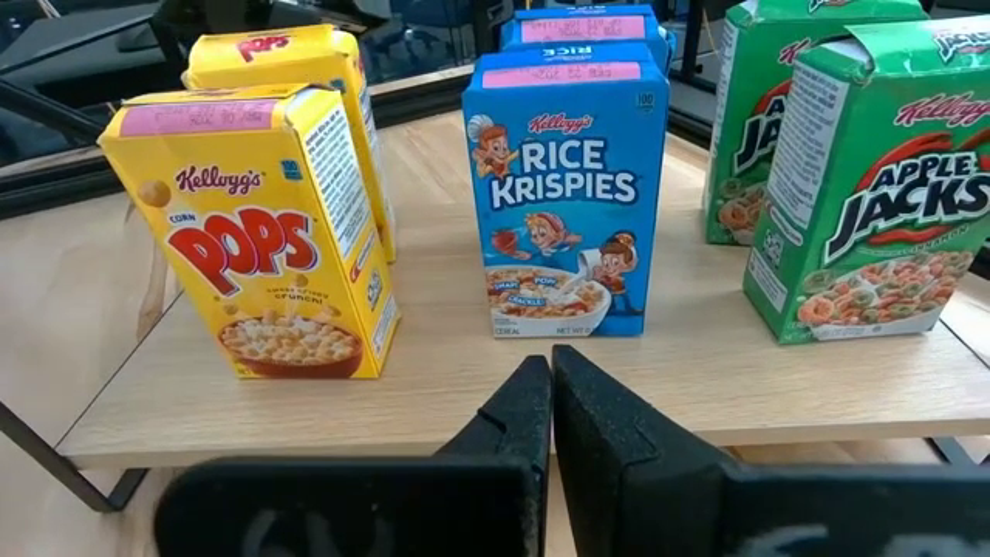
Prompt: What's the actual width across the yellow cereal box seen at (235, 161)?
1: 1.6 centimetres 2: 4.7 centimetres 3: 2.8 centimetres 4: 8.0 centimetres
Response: 4

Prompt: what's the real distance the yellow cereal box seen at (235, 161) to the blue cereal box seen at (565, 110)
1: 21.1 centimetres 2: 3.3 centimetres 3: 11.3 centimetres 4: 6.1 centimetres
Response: 3

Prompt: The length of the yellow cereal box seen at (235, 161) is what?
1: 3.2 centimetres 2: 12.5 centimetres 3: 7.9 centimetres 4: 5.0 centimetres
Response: 2

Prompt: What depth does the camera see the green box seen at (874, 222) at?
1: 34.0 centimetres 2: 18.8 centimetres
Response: 2

